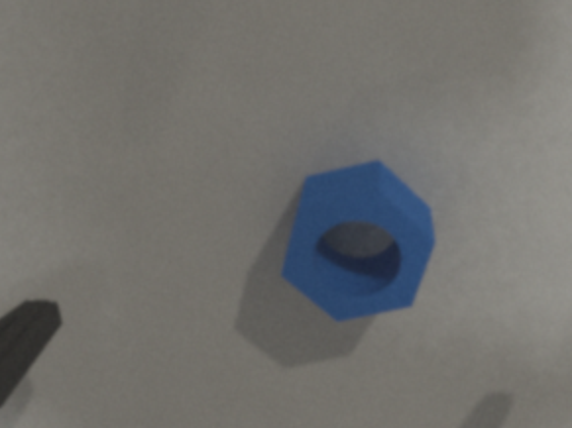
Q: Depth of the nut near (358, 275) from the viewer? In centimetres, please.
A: ~13.8cm
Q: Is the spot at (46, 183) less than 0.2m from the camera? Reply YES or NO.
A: YES
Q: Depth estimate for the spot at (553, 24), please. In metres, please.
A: ~0.116m
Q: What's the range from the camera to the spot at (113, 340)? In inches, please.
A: ~6.4in
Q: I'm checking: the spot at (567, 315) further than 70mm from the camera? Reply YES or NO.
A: YES
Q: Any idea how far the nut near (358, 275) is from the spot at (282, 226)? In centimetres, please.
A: ~1.9cm
